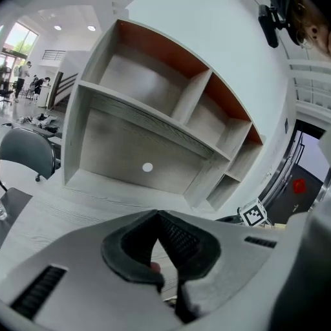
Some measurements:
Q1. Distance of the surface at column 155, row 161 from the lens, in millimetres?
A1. approximately 459 mm

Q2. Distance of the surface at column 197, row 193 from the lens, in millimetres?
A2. approximately 543 mm

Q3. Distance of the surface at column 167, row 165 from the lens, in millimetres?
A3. approximately 490 mm

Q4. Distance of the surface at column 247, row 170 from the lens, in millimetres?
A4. approximately 539 mm

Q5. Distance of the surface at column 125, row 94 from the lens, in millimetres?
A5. approximately 288 mm

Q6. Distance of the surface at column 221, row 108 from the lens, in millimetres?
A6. approximately 420 mm

